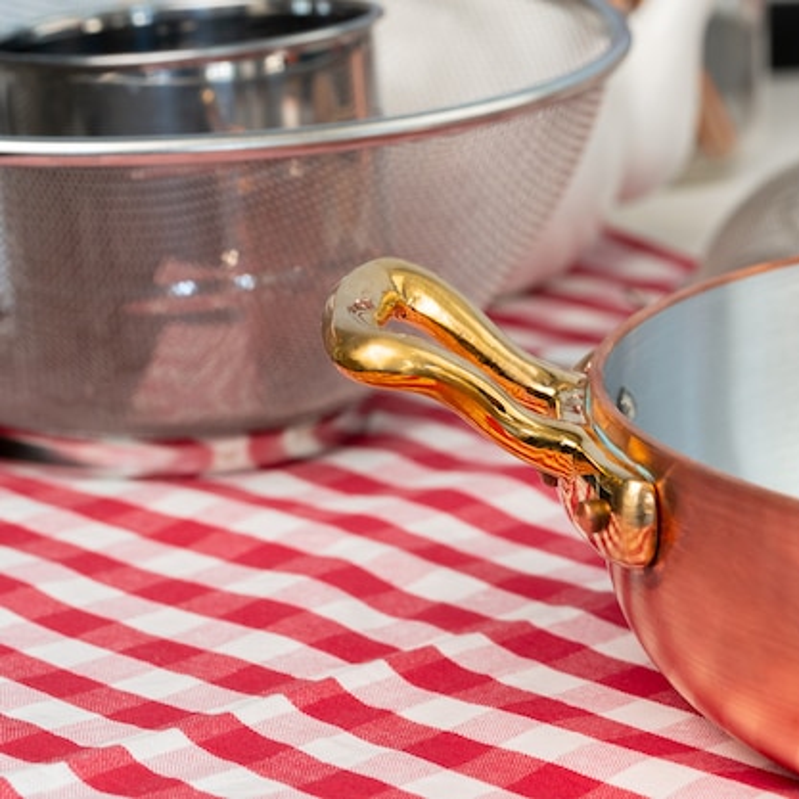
**Question:** Which of these two is further from the camera: pixel column 123, row 443, the gold-colored handle near column 493, row 393?
**Answer:** pixel column 123, row 443

**Question:** Determine the distance from pixel column 416, row 439 to the gold-colored handle near column 493, row 393. [millimeters]
**Answer:** about 259 mm

**Question:** How much distance separates the camera from pixel column 447, row 50? [millimeters]
**Answer:** about 1051 mm

**Question:** What depth would a depth sensor at the camera report for pixel column 416, row 439? [millimeters]
**Answer:** about 943 mm

**Question:** What's the straight distance from pixel column 123, row 443 over to pixel column 447, row 50? [millimeters]
**Answer:** about 220 mm

